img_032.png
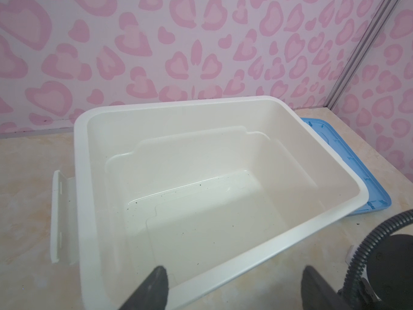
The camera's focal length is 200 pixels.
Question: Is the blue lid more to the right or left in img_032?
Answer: Right

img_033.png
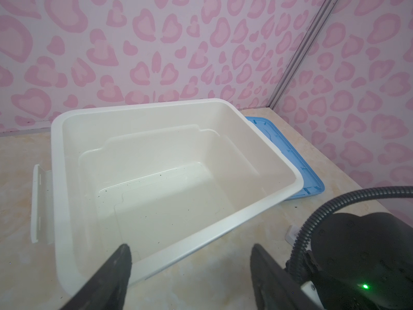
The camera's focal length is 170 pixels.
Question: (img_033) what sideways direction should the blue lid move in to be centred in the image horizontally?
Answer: Left

